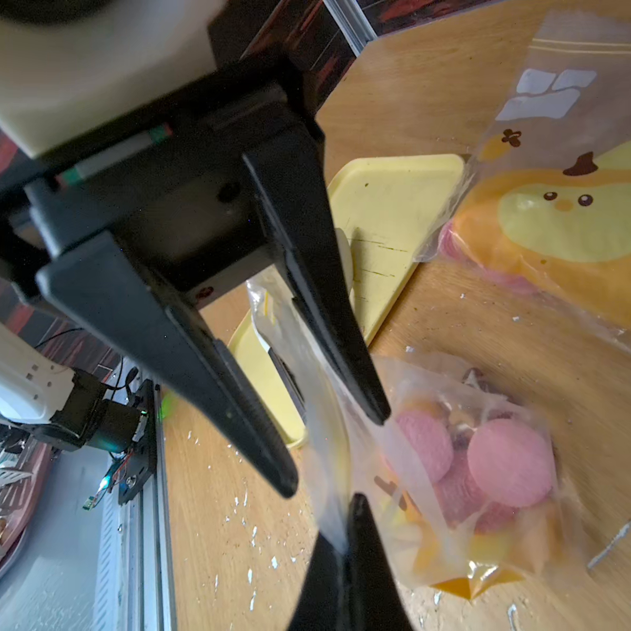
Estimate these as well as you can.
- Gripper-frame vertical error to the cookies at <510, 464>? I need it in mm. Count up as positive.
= -53
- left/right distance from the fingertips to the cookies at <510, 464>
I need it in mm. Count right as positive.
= +83
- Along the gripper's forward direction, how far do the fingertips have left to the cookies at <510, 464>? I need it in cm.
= 6.3
